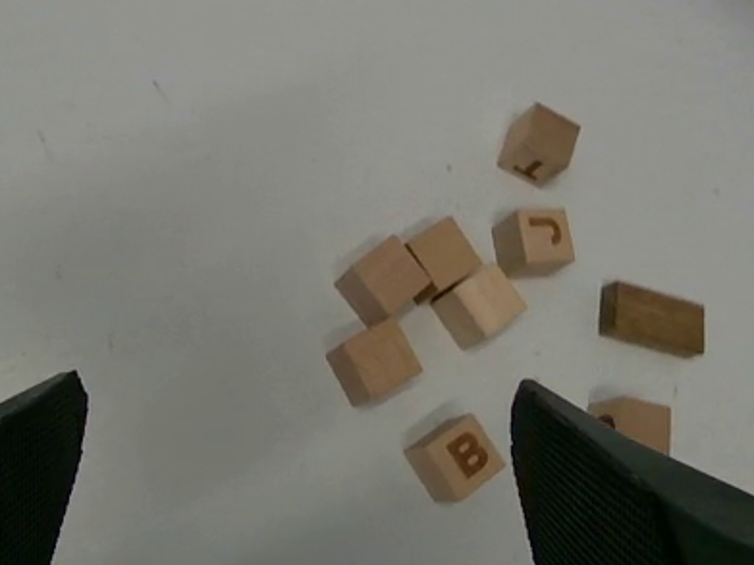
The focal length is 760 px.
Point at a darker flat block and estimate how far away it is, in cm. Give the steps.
Location: (652, 317)
Opposite edges: (600, 305), (705, 334)
Apparent size = sqrt((705 - 600)^2 + (334 - 305)^2) = 109 px
True size ≈ 6.3 cm
Distance = focal length * true size / apparent size = 760 * 6.3 / 109 = 43.9 cm
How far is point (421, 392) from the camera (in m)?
0.382
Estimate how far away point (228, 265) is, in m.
0.372
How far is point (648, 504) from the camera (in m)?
0.087
